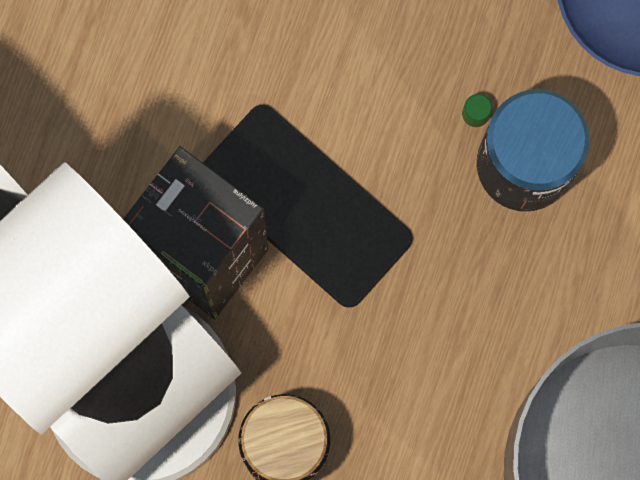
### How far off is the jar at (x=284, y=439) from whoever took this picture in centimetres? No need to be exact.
162

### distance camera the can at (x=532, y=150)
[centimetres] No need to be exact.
166

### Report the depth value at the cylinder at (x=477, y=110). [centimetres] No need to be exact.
175

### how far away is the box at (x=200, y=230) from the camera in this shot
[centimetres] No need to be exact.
155

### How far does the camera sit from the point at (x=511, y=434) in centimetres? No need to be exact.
169

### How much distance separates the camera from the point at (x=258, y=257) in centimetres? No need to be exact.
173

